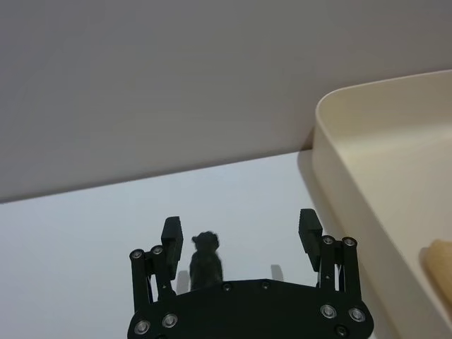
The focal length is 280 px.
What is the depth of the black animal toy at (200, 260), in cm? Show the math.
True span ≈ 2.2 cm
Edges: (190, 262), (219, 258)
Span in pixels = √((219 − 190)² + (262 − 258)²) = 29 px
Depth = focal length × true span ÷ span in pixels = 280 × 2.2 ÷ 29 = 21.2 cm
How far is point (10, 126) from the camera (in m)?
0.251
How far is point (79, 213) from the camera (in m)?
0.288
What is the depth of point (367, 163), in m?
0.317
